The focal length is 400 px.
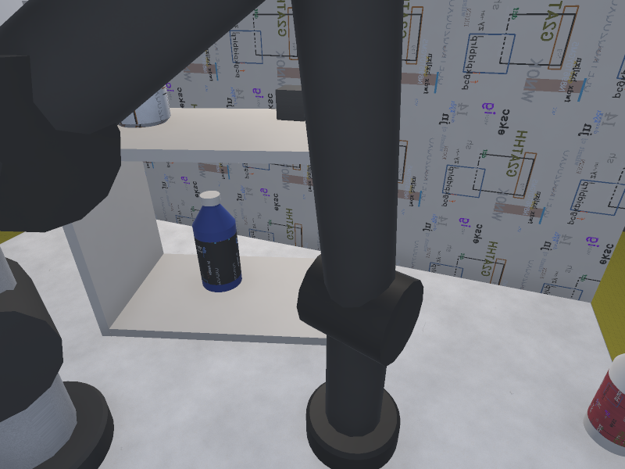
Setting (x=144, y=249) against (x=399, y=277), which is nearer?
(x=399, y=277)

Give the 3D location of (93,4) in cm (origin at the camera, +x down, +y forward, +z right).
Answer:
(-9.5, 16.3, -9.0)

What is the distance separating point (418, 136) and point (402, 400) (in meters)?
0.402

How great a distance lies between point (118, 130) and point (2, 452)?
0.352m

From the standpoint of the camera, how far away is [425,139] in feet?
2.114

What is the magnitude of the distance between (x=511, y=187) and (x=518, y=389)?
307mm

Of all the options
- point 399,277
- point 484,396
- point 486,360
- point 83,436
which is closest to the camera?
point 399,277

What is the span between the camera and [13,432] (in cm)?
35.8

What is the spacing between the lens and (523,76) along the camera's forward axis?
1.826 feet

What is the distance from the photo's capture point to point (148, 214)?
691 mm

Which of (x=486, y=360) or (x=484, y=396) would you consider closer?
(x=484, y=396)

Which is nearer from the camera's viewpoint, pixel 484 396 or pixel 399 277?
pixel 399 277

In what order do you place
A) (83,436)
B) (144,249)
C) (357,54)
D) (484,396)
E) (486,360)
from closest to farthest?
(357,54)
(83,436)
(484,396)
(486,360)
(144,249)

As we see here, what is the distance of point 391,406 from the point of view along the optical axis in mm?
441

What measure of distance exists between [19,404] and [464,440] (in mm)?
441

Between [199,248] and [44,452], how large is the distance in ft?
1.026

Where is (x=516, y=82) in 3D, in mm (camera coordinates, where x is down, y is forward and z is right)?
(-216, 563, 291)

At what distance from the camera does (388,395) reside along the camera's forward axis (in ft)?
1.489

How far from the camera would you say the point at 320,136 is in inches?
9.51

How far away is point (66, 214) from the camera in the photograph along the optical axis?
0.650 ft

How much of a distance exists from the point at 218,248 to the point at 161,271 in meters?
0.162

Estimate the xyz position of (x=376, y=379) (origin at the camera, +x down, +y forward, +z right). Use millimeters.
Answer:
(137, 375, 61)

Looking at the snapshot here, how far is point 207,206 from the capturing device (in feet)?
1.964
